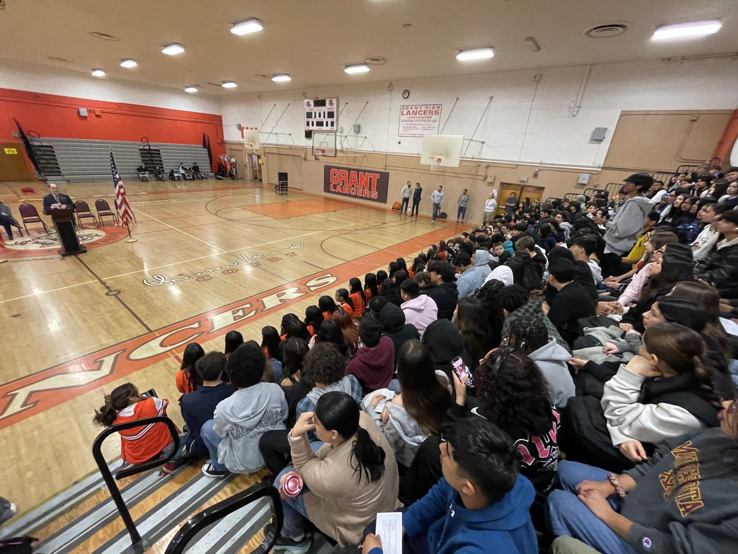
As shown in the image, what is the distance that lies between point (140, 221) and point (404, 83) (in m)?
11.7

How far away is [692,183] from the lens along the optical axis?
5562 millimetres

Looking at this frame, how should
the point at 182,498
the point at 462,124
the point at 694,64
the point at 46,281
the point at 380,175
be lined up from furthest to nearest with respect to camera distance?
1. the point at 380,175
2. the point at 462,124
3. the point at 694,64
4. the point at 46,281
5. the point at 182,498

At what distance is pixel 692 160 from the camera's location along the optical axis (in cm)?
820

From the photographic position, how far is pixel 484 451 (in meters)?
0.96

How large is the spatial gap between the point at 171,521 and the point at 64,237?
818 centimetres

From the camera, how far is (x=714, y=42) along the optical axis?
659cm

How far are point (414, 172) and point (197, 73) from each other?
10.8 m

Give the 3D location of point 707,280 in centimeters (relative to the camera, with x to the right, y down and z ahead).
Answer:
(327, 3, 288)

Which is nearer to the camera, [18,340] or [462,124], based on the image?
[18,340]

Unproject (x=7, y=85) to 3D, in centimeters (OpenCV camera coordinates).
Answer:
(-1647, -872, 1358)

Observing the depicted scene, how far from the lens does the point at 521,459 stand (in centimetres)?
129

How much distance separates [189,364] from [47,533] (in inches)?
51.2

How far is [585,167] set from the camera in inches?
387

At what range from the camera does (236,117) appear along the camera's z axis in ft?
67.7

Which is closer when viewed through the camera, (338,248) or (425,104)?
(338,248)

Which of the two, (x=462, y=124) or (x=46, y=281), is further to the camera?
(x=462, y=124)

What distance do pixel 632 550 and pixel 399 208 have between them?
14232mm

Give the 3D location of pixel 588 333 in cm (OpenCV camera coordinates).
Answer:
(176, 46, 239)

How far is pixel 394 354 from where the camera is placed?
266cm

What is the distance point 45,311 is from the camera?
16.0 ft

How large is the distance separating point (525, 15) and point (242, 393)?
8217 mm

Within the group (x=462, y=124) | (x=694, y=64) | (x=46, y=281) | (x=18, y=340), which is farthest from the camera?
(x=462, y=124)
